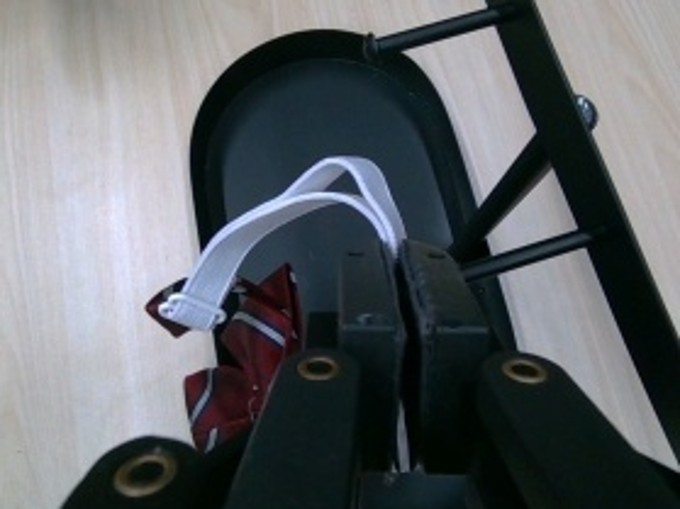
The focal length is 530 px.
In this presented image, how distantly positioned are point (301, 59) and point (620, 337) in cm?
26.1

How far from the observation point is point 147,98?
1.141 feet

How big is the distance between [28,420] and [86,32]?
0.254 metres

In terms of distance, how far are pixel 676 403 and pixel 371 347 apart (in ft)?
0.314

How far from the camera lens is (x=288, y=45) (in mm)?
331

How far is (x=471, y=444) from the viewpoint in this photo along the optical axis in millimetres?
77

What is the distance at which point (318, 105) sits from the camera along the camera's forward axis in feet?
1.122

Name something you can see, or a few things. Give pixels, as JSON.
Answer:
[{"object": "strap", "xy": [244, 235]}]

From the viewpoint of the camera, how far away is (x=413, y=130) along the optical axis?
338 millimetres

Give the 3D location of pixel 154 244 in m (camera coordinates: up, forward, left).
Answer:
(0.006, 0.325, 0.114)

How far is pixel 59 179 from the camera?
13.15 inches

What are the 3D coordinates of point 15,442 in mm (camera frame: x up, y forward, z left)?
(-106, 297, 182)

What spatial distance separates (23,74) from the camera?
0.351m

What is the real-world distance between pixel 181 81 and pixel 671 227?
1.075 feet

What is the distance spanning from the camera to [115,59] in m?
0.355

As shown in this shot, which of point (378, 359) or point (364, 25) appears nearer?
point (378, 359)

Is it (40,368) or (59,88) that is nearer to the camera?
(40,368)

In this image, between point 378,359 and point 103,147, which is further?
point 103,147
